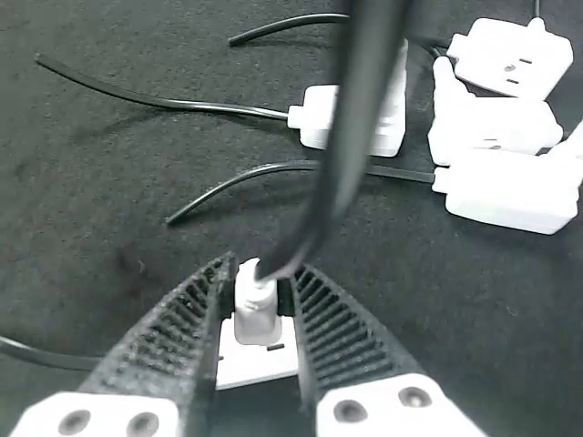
The camera is separated from the small white two-prong plug at <256, 319> by 11.9 centimetres.
The camera is separated from pixel <136, 48> by 24.3 centimetres.
The camera is separated from pixel <577, 104> by 21.8 centimetres.
The camera is separated from pixel <551, 58> by 19.8 centimetres.
The camera is separated from pixel <492, 99> by 18.7 centimetres.
The camera is separated from pixel <334, 303> by 10.4 centimetres.
